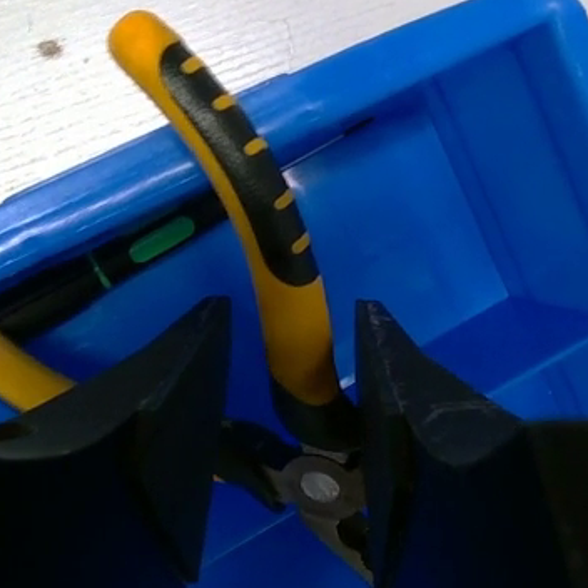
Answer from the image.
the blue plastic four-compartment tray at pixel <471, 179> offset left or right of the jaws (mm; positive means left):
-57
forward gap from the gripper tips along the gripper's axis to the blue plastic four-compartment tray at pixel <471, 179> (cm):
7
